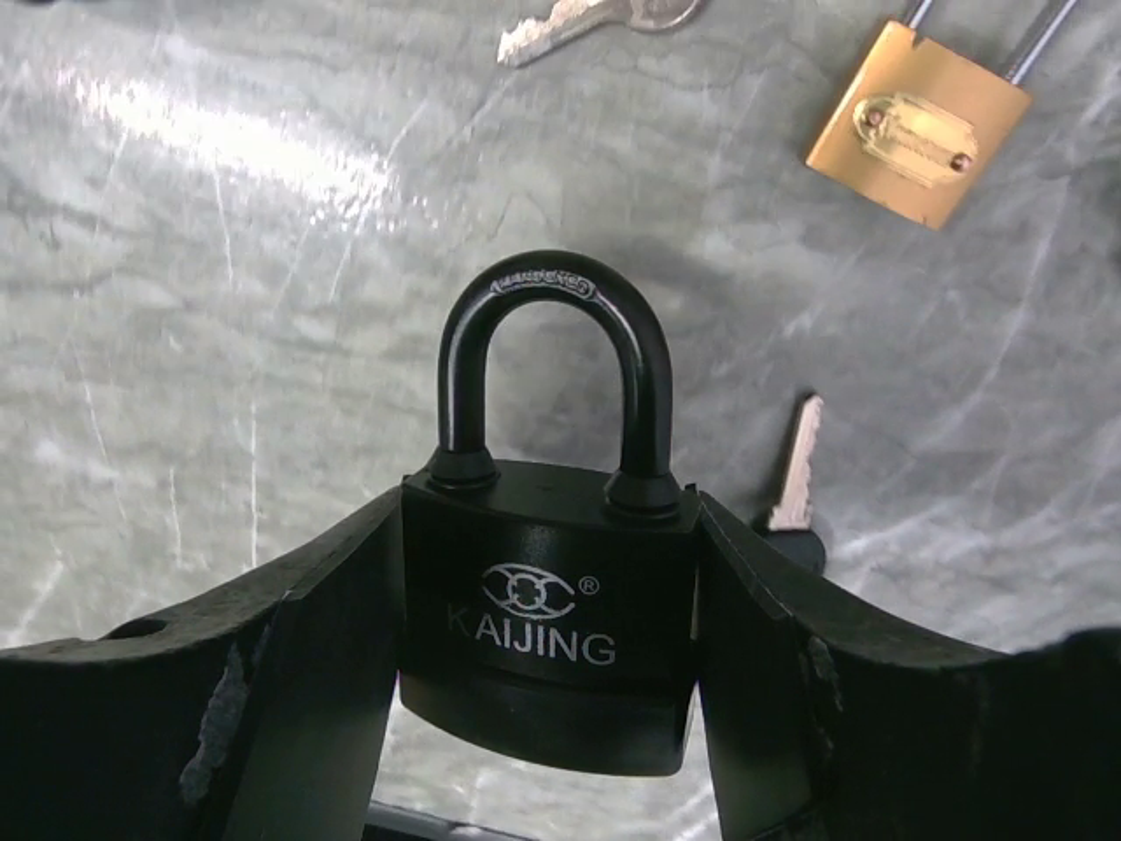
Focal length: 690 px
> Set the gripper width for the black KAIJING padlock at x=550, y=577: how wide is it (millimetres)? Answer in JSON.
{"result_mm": 53}
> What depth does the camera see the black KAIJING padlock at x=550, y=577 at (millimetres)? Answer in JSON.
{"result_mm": 116}
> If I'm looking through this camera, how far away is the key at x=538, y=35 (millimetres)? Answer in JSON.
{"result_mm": 126}
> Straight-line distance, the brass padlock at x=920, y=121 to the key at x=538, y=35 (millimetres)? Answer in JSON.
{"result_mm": 69}
